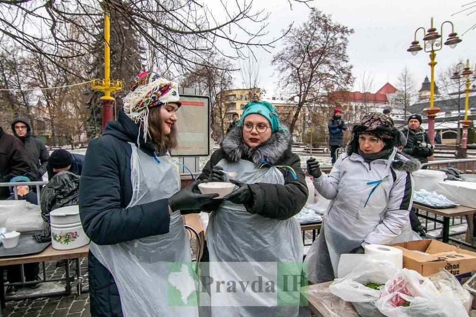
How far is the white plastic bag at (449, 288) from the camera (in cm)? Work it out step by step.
Edges: (432, 274), (469, 311)
Real size ≈ 27.5 cm
Apparent size = √((469 − 432)² + (311 − 274)²) = 52 px
Focal length ≈ 260 px
Distance = focal length × real size ÷ apparent size = 260 × 27.5 ÷ 52 = 137.5 cm
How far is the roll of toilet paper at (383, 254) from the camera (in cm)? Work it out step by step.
Edges: (363, 246), (402, 262)
Real size ≈ 25.3 cm
Apparent size = √((402 − 363)² + (262 − 246)²) = 42 px
Distance = focal length × real size ÷ apparent size = 260 × 25.3 ÷ 42 = 156.6 cm
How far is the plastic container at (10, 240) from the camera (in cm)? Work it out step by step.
Edges: (1, 239), (19, 239)
Real size ≈ 14.5 cm
Apparent size = 19 − 1 = 18 px
Distance = focal length × real size ÷ apparent size = 260 × 14.5 ÷ 18 = 209.4 cm
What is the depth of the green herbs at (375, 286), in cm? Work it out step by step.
Edges: (364, 284), (382, 287)
Real size ≈ 10.1 cm
Apparent size = √((382 − 364)² + (287 − 284)²) = 18 px
Distance = focal length × real size ÷ apparent size = 260 × 10.1 ÷ 18 = 145.9 cm
